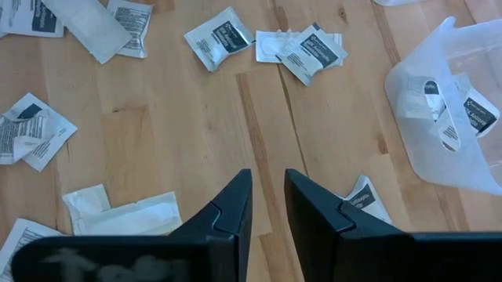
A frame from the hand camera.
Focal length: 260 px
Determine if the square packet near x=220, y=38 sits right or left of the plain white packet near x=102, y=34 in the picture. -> right
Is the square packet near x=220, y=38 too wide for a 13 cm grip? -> nope
